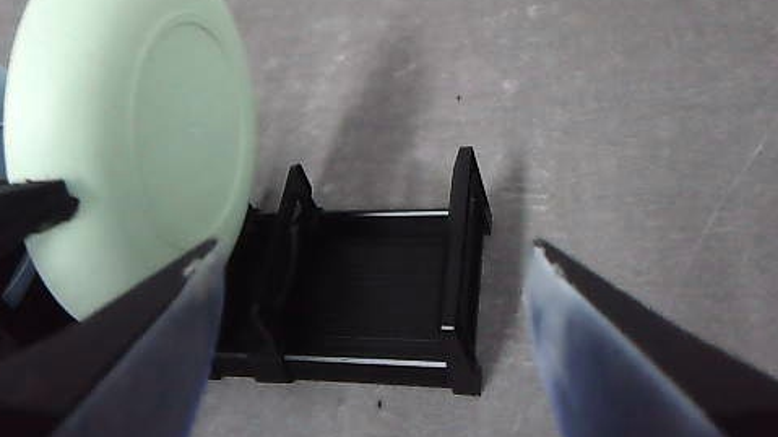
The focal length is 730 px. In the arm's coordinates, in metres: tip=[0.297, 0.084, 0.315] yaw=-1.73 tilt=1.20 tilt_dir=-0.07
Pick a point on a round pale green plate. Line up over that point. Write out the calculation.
Round pale green plate: pixel (130, 106)
Where the gripper would land: below the picture
Offset right in the picture: about -0.129 m
Offset up in the picture: about 0.159 m
Picture right, in the arm's axes = (cos(yaw), sin(yaw)) = (cos(-1.73), sin(-1.73)) = (-0.159, -0.987)
Picture up, in the arm's axes = (-sin(yaw), cos(yaw)) = (0.987, -0.159)
Move = offset right * picture right + offset up * picture up = -0.129 * (-0.159, -0.987) + 0.159 * (0.987, -0.159) = (0.177, 0.102) m
Goal = tip + move = (0.297, 0.084) + (0.177, 0.102) = (0.474, 0.186) m
Distance to move = sqrt(0.177^2 + 0.102^2) = 0.204 m
Already lined up (within 0.02 m)? 0.204 >= 0.02, so no
